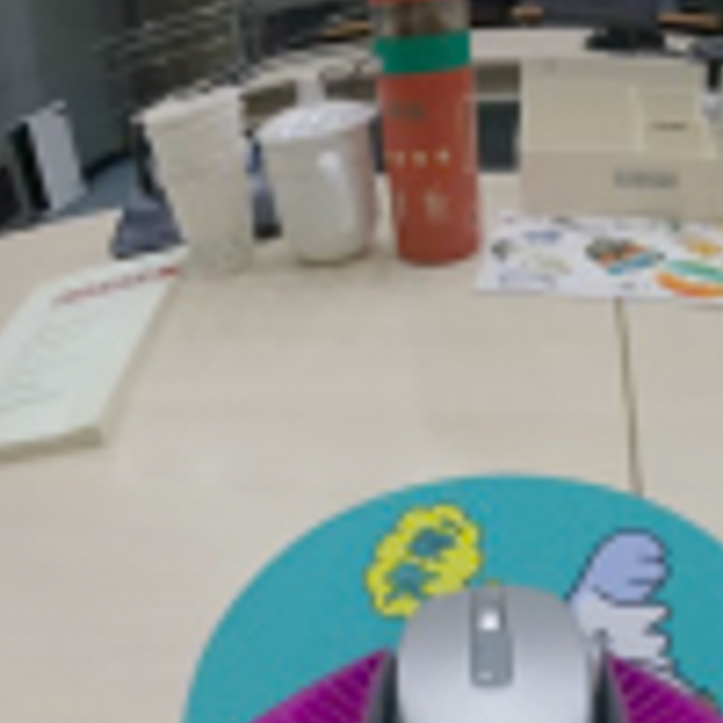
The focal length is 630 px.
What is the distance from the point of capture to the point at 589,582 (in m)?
0.21

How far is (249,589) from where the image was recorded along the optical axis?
24.3 cm

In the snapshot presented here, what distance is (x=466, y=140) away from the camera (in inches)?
16.41

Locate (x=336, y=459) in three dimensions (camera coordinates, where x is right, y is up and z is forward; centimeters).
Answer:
(-1.3, -4.6, 30.2)

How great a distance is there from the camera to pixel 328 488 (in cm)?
28.7

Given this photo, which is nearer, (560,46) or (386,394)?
(386,394)

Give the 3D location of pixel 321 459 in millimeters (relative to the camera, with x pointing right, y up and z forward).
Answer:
(-20, -46, 304)

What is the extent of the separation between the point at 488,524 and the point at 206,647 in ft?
0.41

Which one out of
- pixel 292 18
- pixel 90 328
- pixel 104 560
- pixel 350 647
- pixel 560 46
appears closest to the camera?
pixel 350 647

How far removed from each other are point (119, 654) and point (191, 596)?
4.2cm

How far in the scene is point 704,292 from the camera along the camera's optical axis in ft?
1.22

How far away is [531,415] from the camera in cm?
30.3

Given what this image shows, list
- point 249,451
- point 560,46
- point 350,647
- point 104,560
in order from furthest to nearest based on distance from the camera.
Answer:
point 560,46 → point 249,451 → point 104,560 → point 350,647

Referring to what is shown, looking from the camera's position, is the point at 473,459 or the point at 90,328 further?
the point at 90,328

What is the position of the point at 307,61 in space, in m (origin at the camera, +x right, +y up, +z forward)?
(-0.221, 0.986, 1.923)

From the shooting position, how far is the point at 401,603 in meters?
0.23

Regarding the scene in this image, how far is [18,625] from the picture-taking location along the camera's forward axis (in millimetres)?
248

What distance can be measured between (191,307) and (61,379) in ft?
0.39

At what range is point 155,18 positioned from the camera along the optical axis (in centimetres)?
463.1

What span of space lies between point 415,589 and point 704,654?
11.0 centimetres

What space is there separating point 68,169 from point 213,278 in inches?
166.85

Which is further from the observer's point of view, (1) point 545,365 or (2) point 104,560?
(1) point 545,365

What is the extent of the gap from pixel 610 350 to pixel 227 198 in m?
0.32
